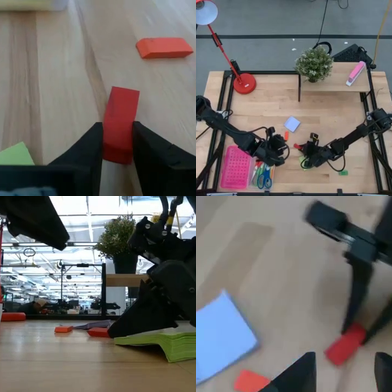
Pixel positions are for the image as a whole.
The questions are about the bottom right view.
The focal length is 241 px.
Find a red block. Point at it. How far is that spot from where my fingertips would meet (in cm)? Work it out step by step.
Where the fingertips would meet: pixel (346, 364), depth ≈ 11.0 cm
Red block: pixel (345, 343), depth ≈ 23.7 cm
Ahead = object depth − fingertip depth = 23.7 − 11.0 = 12.7 cm
Right of the fingertips ≈ 1.0 cm
Down from the fingertips ≈ 0.2 cm
Total distance = √(ahead² + right² + down²) = √(12.7² + 1.0² + 0.2²) = 12.7 cm
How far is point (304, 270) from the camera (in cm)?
28.8
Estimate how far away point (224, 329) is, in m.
0.248
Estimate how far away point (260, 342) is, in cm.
24.7
